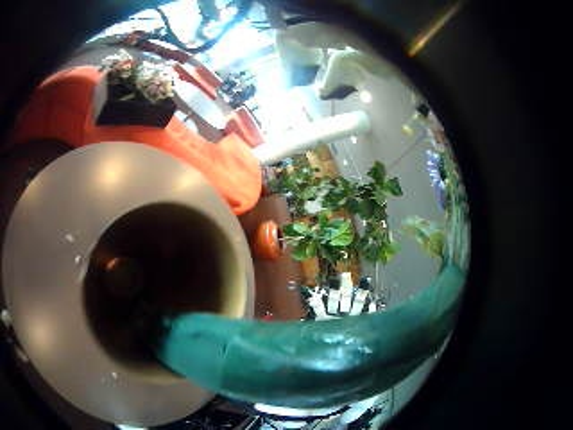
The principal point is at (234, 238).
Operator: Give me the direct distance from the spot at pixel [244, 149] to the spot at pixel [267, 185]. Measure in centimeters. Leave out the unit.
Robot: 117
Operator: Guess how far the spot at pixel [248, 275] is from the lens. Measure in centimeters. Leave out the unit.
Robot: 63
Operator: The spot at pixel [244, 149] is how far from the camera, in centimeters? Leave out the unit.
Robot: 209
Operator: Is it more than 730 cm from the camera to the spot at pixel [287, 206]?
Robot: No.
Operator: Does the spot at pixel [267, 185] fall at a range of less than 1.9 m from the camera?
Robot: No.
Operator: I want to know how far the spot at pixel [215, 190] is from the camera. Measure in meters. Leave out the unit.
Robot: 0.56
